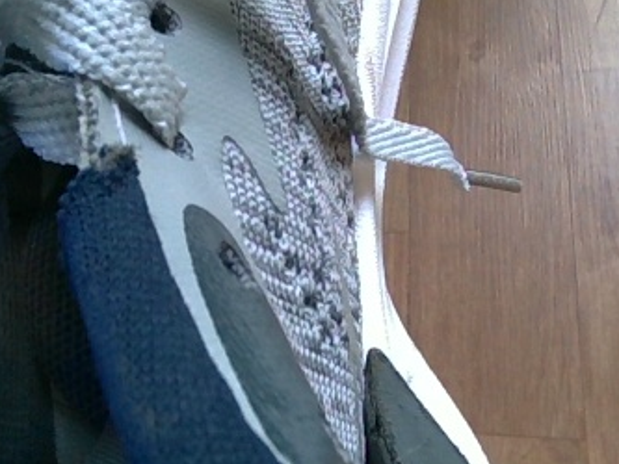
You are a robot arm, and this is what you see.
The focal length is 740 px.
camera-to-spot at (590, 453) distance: 0.455 meters
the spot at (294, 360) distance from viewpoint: 0.070 meters
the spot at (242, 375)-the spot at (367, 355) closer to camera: The spot at (242, 375)
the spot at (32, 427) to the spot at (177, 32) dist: 0.059 meters
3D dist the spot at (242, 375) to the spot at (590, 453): 0.444 meters
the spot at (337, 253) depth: 0.090 meters
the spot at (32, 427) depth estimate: 0.102 meters
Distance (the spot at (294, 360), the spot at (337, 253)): 0.023 meters
